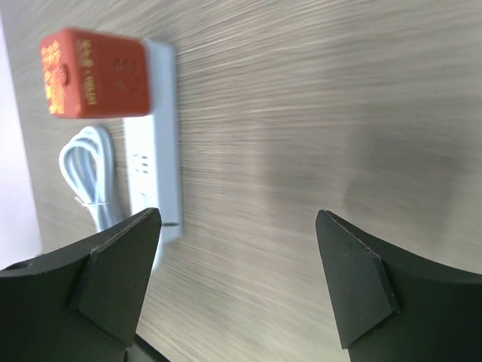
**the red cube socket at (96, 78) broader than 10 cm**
No

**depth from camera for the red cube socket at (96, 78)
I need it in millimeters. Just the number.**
196

